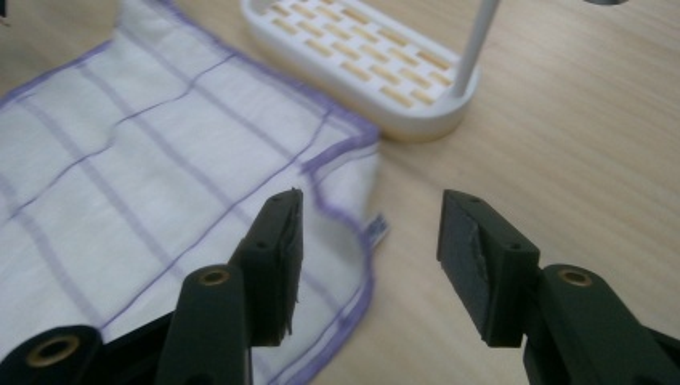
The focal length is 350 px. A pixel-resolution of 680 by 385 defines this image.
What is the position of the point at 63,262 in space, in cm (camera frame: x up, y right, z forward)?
(-3.8, -15.0, 18.8)

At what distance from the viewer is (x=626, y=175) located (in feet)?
0.612

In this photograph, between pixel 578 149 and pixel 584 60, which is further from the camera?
pixel 584 60

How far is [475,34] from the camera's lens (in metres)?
0.146

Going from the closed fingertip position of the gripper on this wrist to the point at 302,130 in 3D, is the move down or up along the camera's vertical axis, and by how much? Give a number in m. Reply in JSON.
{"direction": "up", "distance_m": 0.044}

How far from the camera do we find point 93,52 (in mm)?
249

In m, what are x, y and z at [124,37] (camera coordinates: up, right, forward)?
(0.113, -0.158, 0.253)

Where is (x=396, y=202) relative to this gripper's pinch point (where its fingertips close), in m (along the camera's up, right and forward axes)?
(0.001, 0.022, 0.076)

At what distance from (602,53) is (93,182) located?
1.067 ft

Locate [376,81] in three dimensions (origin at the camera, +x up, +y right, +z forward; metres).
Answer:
(0.066, 0.022, 0.208)

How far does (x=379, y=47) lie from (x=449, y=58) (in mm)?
44

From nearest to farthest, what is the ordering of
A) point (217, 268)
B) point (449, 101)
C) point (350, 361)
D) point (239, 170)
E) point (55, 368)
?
point (55, 368) → point (217, 268) → point (350, 361) → point (449, 101) → point (239, 170)

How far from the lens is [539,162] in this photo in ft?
0.633

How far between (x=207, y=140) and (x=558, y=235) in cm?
20.3

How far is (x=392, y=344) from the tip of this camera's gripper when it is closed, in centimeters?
8.2

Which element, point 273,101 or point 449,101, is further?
point 273,101

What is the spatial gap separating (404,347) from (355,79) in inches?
5.50

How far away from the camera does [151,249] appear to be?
0.187 meters

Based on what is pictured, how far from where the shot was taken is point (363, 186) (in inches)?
7.63

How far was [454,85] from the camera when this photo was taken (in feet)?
0.577

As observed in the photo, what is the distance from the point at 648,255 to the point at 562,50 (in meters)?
0.135

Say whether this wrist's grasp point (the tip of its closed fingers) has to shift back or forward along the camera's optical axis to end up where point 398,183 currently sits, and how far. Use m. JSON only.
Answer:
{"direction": "forward", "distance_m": 0.081}

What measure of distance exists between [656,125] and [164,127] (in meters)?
0.292

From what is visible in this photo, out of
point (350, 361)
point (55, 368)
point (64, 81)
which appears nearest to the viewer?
point (55, 368)

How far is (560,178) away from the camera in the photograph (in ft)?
0.618

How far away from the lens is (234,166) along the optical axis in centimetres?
20.4
